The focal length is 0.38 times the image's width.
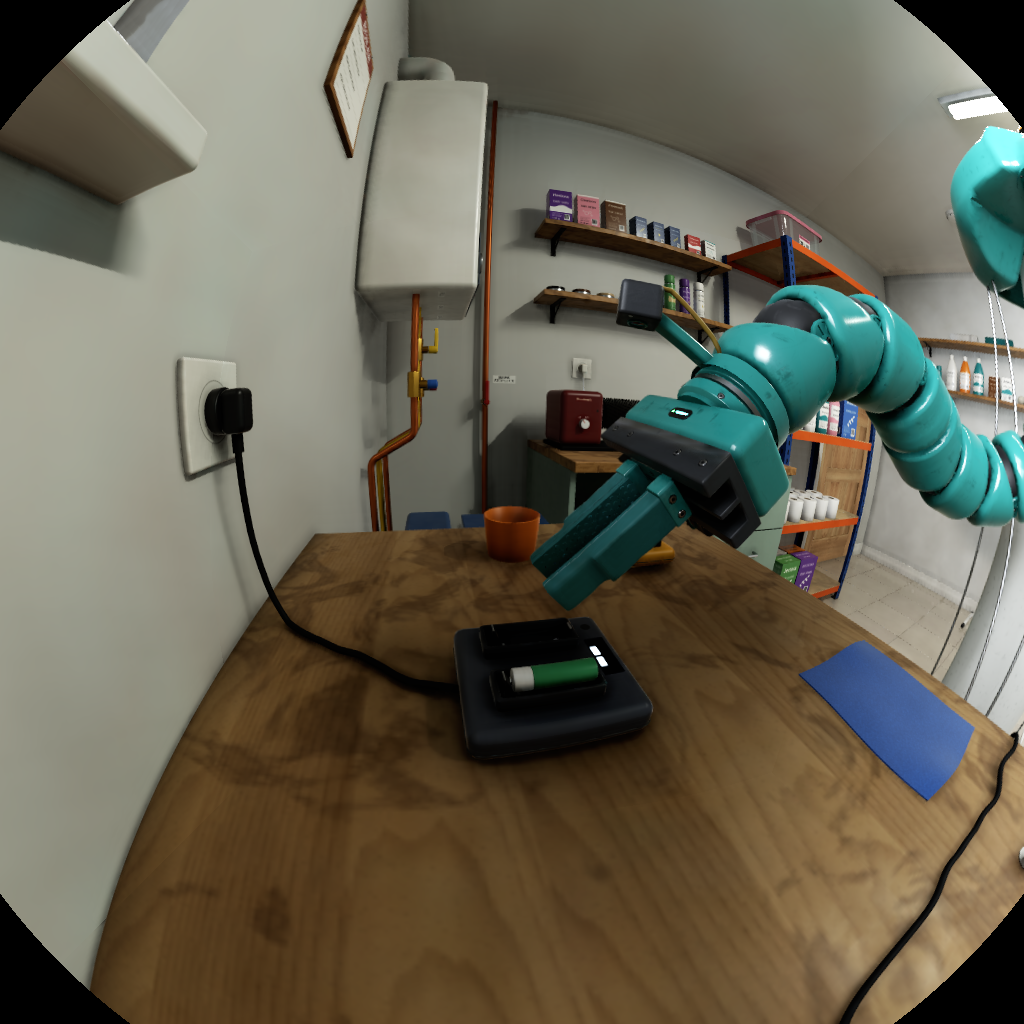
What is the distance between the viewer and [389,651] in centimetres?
27.8

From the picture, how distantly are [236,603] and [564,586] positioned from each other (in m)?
0.285

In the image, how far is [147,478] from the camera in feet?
0.530

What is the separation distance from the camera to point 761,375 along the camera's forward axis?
164 millimetres

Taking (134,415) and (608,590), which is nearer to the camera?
(134,415)

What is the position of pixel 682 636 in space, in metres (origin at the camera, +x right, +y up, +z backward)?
(0.148, -0.108, -0.300)

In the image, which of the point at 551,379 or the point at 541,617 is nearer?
the point at 541,617

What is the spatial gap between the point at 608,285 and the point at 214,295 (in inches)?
61.82

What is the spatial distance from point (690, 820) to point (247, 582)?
0.387 m

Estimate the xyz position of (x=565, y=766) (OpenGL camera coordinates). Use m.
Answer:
(0.030, -0.142, -0.181)

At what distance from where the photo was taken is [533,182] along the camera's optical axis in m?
1.204

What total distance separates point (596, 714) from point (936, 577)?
343.4 cm

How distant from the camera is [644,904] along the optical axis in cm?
9.6

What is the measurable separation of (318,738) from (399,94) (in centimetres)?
126.5

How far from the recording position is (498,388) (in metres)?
1.456

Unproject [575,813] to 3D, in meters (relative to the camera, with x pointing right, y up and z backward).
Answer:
(0.032, -0.152, -0.150)

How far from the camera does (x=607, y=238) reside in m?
1.236

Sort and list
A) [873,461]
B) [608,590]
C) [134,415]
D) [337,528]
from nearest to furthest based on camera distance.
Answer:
[134,415] < [608,590] < [337,528] < [873,461]

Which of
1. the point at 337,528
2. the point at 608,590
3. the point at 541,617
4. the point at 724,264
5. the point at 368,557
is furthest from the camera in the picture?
the point at 724,264

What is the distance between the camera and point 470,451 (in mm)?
1509

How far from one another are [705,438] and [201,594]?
1.124 ft

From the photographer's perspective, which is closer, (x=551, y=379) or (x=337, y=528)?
(x=337, y=528)

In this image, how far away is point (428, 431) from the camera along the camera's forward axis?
1.452 m
